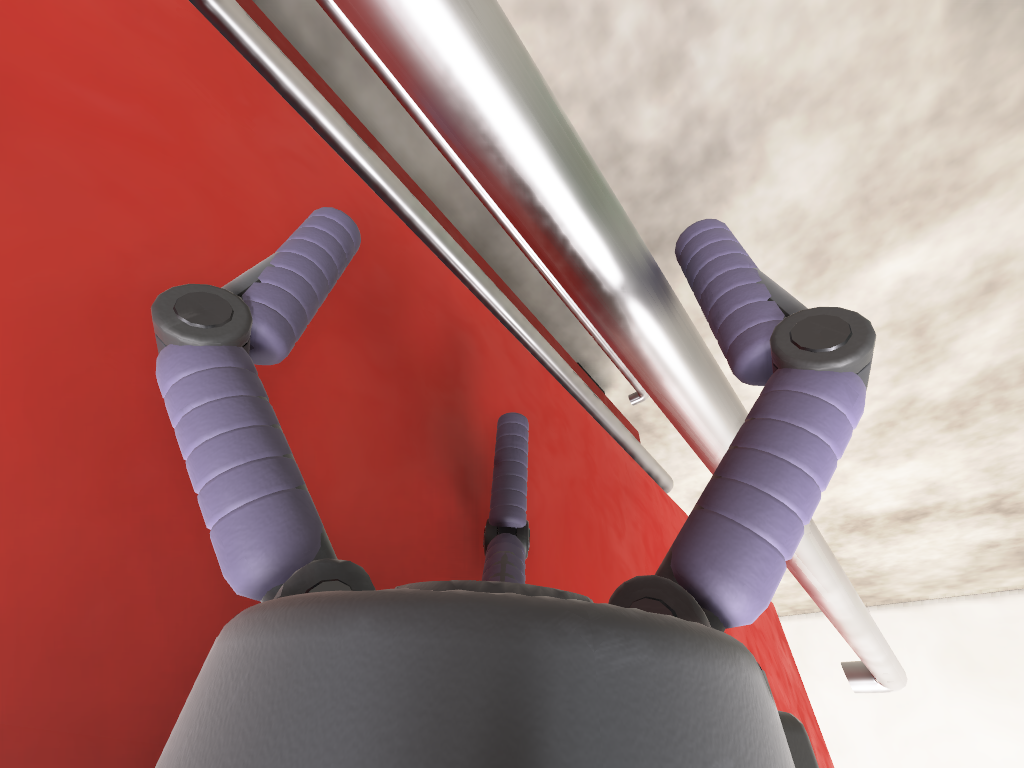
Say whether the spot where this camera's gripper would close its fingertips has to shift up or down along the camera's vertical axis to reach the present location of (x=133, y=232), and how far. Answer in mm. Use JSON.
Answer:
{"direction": "up", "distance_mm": 19}

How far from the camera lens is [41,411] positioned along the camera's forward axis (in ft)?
0.252

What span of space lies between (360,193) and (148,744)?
20.4 cm

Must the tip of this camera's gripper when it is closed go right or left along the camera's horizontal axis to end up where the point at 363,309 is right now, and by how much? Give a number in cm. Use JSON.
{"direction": "left", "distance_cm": 6.3}

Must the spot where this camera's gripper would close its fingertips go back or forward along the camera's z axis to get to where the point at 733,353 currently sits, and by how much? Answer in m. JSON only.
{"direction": "back", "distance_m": 0.054}

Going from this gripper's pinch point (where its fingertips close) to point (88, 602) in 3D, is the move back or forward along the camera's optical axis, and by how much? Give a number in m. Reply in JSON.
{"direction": "back", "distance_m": 0.057}

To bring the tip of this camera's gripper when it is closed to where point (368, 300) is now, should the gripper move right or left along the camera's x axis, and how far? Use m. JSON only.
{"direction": "left", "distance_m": 0.063}

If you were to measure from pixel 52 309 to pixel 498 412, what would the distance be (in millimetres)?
157

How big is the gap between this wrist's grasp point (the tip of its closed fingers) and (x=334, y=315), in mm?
71

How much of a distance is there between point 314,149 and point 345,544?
6.97 inches

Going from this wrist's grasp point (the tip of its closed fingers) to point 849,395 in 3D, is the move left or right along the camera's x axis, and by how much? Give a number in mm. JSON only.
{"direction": "right", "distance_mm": 51}

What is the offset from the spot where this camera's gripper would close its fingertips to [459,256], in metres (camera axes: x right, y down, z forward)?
(-0.047, -0.089, 0.208)

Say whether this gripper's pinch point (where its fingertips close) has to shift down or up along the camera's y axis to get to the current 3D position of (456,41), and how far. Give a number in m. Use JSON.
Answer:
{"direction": "up", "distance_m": 0.033}

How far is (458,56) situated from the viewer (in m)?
0.063

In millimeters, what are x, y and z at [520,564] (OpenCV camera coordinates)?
(3, 58, 123)

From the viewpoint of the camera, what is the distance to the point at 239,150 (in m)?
0.145

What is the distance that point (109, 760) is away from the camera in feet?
0.215

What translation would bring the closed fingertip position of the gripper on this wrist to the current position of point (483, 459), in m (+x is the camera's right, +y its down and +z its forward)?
(-0.014, 0.058, 0.051)

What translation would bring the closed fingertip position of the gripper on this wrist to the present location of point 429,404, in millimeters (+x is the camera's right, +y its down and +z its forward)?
(-37, 32, 38)

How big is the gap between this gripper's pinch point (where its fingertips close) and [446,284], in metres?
0.106
